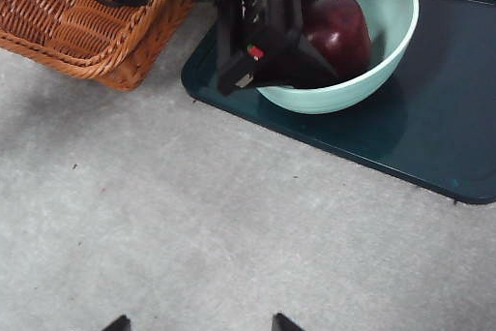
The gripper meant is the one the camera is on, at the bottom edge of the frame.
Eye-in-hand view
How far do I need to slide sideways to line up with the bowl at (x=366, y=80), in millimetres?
102 mm to the right
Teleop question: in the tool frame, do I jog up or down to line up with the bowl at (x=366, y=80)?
up
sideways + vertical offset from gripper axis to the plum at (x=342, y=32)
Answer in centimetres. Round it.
9 cm to the right; 9 cm up
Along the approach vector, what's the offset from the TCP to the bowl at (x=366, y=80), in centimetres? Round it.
18 cm
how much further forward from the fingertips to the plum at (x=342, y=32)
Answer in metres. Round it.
0.20 m
